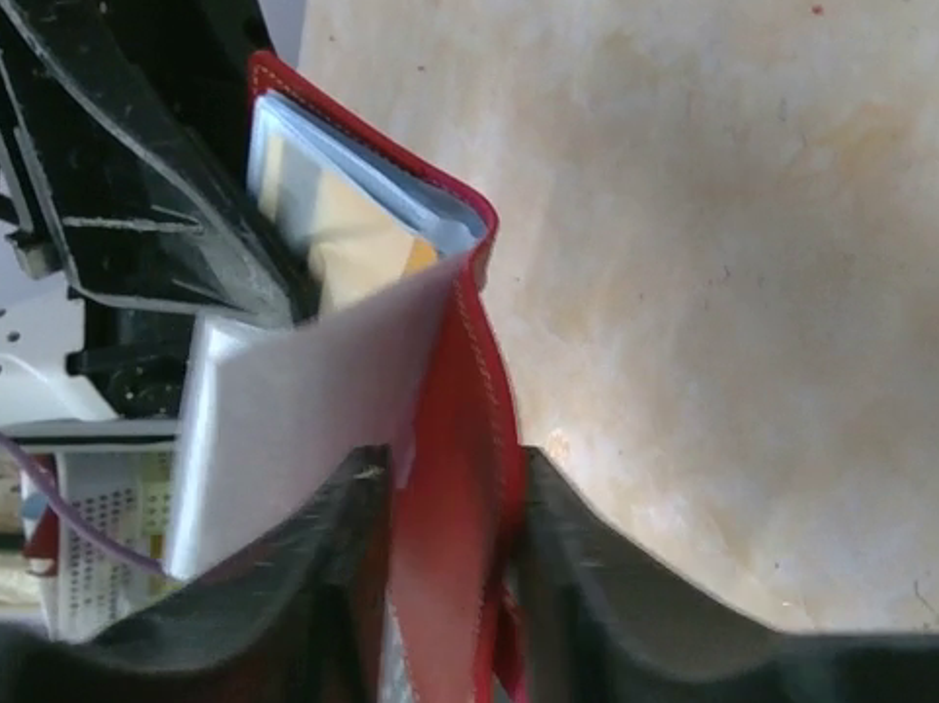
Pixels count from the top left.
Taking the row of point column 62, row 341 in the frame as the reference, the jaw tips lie below it.
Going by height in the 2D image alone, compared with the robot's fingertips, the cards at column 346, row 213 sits higher.
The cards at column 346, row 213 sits 70 mm from the gripper's fingertips.
